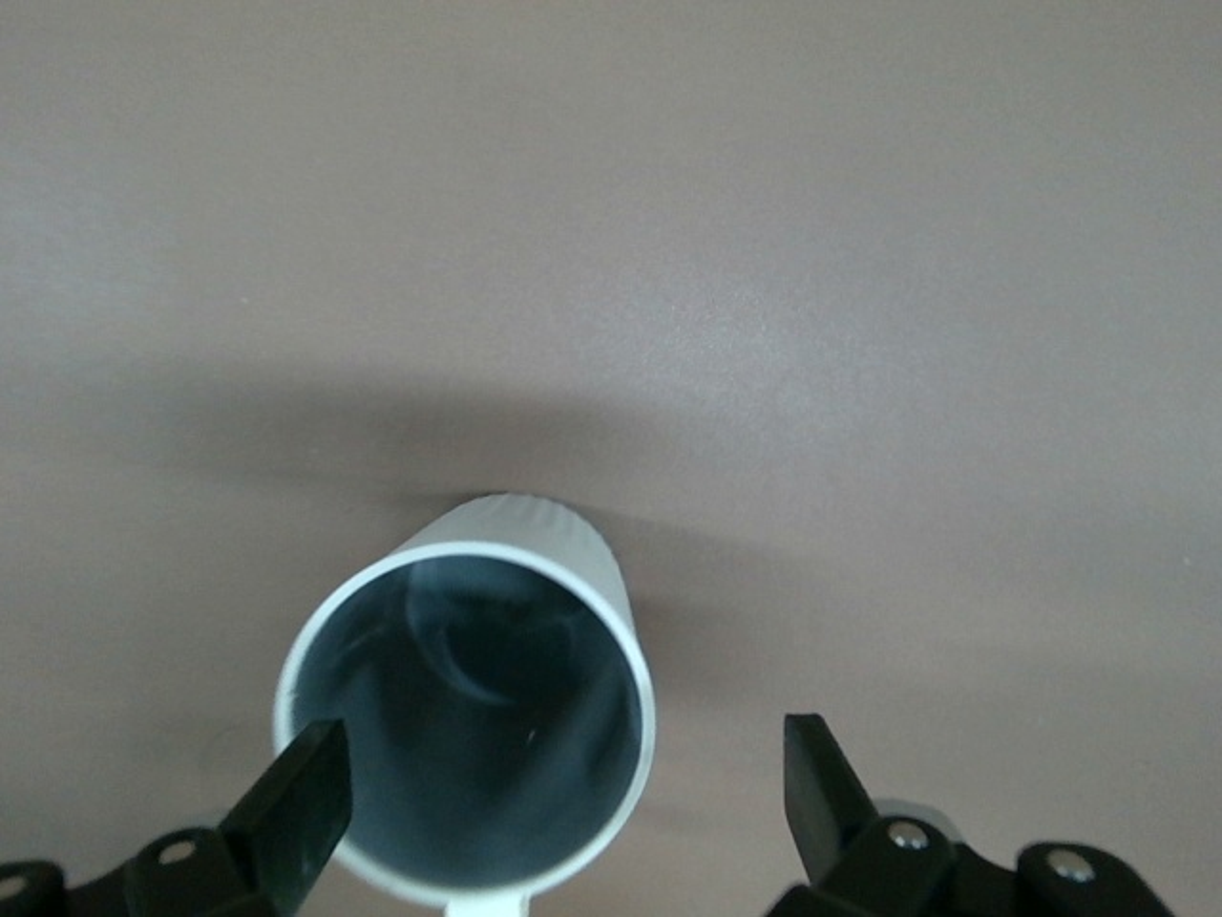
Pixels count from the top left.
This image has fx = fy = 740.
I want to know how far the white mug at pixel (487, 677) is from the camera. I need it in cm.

24.7 centimeters

